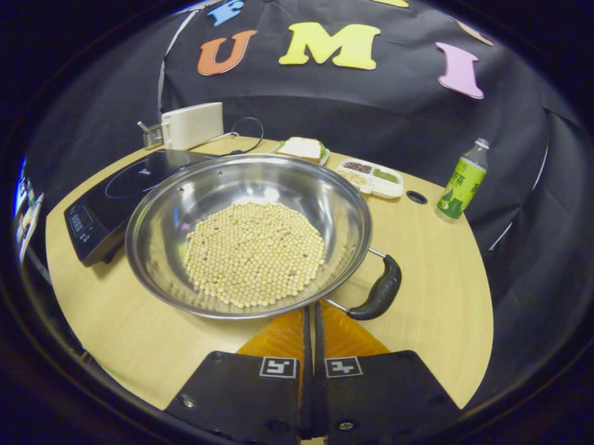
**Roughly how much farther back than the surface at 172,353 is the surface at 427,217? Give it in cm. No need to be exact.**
Something like 22 cm.

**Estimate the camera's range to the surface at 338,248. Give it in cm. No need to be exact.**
About 21 cm.

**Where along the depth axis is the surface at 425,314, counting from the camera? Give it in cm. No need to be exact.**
Maybe 18 cm.

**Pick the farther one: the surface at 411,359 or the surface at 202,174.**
The surface at 202,174, by depth.

